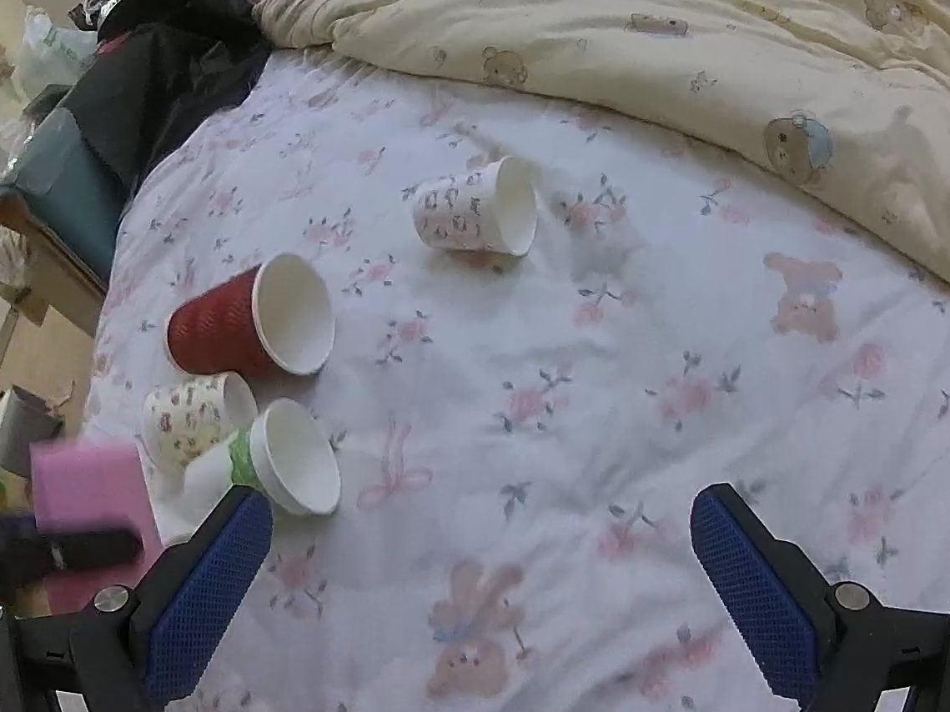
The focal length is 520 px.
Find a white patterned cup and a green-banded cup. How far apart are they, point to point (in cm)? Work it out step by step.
White patterned cup: at (477, 207), depth ≈ 33.4 cm
Green-banded cup: at (281, 461), depth ≈ 26.3 cm
Offset in the image plane ≈ 18.9 cm
Depth offset = 33.4 - 26.3 = 7.1 cm
Straight-line distance = √(offset in the image plane² + depth offset²) = √(18.9² + 7.1²) = 20.2 cm
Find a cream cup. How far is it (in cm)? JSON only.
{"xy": [198, 419], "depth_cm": 30.2}
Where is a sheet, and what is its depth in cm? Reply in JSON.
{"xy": [669, 373], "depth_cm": 27.8}
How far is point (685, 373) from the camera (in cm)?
27.4
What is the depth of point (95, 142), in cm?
53.5
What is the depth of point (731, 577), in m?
0.087
